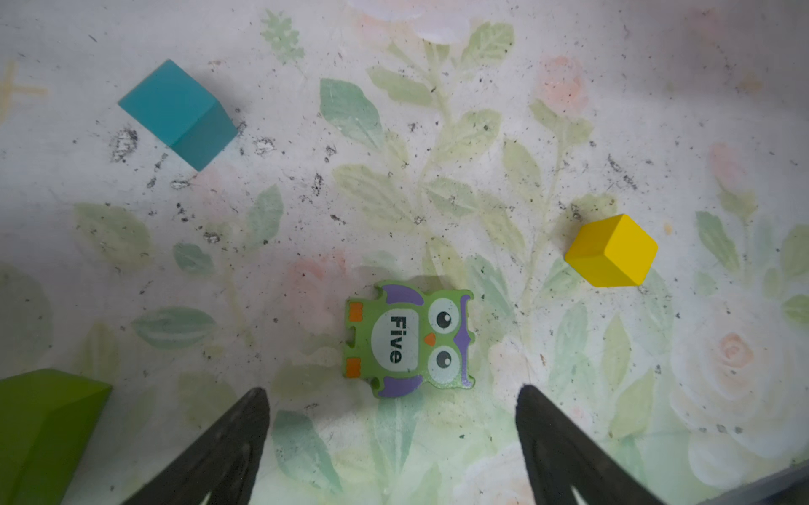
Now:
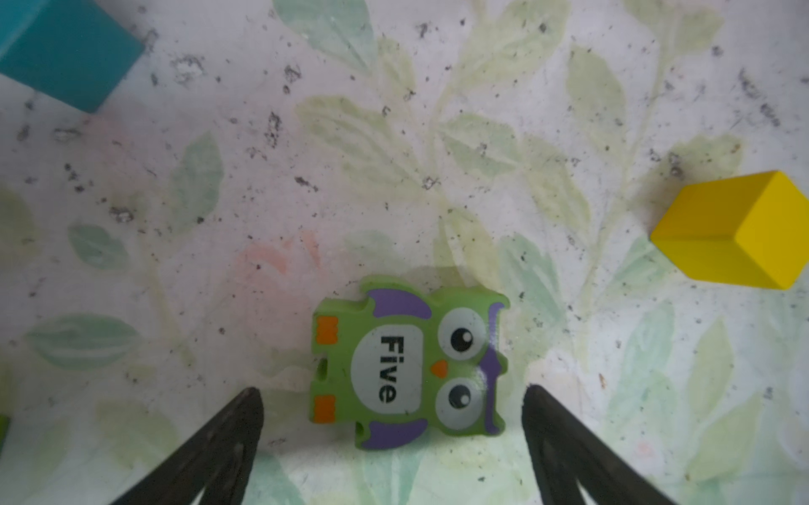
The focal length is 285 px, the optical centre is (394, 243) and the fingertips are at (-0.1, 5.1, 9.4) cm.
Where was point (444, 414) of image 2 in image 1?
[434, 372]
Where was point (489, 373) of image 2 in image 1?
[462, 343]
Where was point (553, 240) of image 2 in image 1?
[502, 259]
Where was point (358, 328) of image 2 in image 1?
[376, 310]
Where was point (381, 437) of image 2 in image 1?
[391, 388]
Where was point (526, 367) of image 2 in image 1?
[489, 348]
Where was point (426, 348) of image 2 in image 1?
[421, 325]
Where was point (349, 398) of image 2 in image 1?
[370, 360]
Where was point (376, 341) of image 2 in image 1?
[388, 319]
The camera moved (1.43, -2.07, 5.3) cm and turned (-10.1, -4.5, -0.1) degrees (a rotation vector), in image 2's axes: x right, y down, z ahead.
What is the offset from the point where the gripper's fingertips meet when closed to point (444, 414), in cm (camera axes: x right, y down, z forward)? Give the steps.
Match in image 1: (434, 372)
Lens distortion: small
With the camera's turn undone = (434, 372) rotated by (10.1, 4.5, 0.1) degrees = (454, 317)
Parallax in y = 317 - 414 = -97 px
Pixels from centre = 317 - 243 = 74 px
Depth = (focal length * move down - pixels from centre * move ahead) / parallax = (285 * (-2.07) - 74 * 5.3) / (-97) = (-589.95 - 392.2) / (-97) = -982.15 / (-97) = 10.1 cm
Right of the camera ≈ 1.8 cm
Down from the camera ≈ 5.7 cm
From the fingertips = (right, down, depth) - fingertips = (1.8, 5.7, 10.1) - (-0.1, 5.1, 9.4) = (1.9, 0.6, 0.7) cm
Between the fingers? yes
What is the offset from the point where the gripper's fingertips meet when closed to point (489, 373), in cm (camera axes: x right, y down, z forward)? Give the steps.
Match in image 1: (462, 343)
Lens distortion: small
With the camera's turn undone = (462, 343) rotated by (10.1, 4.5, 0.1) degrees = (482, 291)
Parallax in y = 291 - 373 = -82 px
Pixels from centre = 291 - 243 = 48 px
Depth = (focal length * move down - pixels from centre * move ahead) / parallax = (285 * (-2.07) - 48 * 5.3) / (-82) = (-589.95 - 254.4) / (-82) = -844.35 / (-82) = 10.3 cm
Right of the camera ≈ 3.4 cm
Down from the camera ≈ 4.4 cm
From the fingertips = (right, down, depth) - fingertips = (3.4, 4.4, 10.3) - (-0.1, 5.1, 9.4) = (3.5, -0.7, 0.9) cm
Between the fingers? maybe
